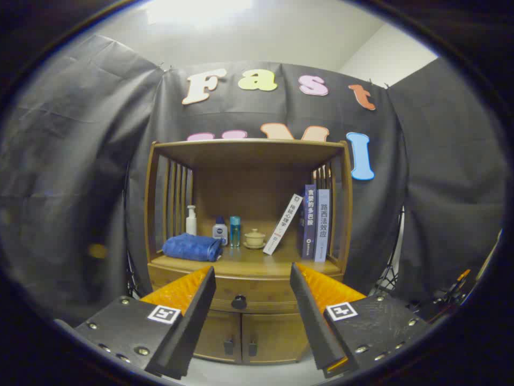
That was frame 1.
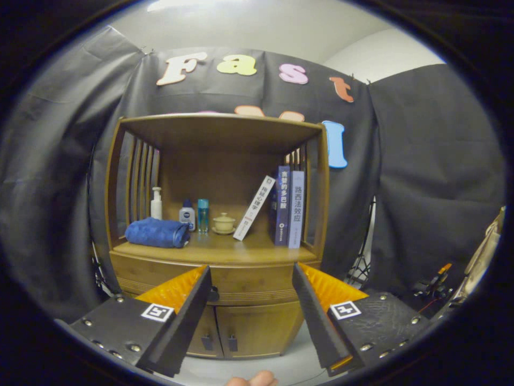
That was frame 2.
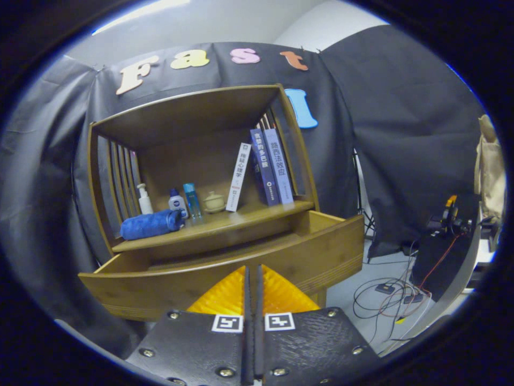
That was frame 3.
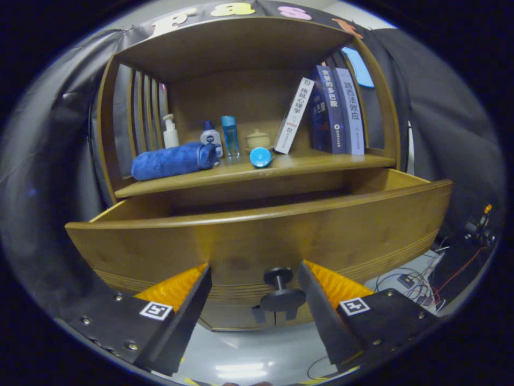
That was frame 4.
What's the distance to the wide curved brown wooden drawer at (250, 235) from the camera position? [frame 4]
13.1cm.
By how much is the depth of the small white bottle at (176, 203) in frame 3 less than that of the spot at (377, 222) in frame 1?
19.7cm.
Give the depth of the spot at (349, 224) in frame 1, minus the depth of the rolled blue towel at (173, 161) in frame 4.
10.4cm.
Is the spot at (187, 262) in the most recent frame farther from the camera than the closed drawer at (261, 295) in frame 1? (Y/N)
N.
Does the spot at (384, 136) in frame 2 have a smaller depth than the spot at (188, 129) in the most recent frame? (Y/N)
N.
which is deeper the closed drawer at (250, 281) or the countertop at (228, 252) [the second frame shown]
The countertop.
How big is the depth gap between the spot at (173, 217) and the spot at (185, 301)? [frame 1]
49.3cm.
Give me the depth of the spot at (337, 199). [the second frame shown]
86.0cm.
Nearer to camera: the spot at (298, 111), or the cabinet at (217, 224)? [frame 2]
The cabinet at (217, 224).
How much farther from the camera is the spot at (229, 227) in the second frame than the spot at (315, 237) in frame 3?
38.0cm.
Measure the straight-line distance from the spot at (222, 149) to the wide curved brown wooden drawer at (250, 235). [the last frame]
46.1cm.
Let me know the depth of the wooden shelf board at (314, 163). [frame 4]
25.7cm.
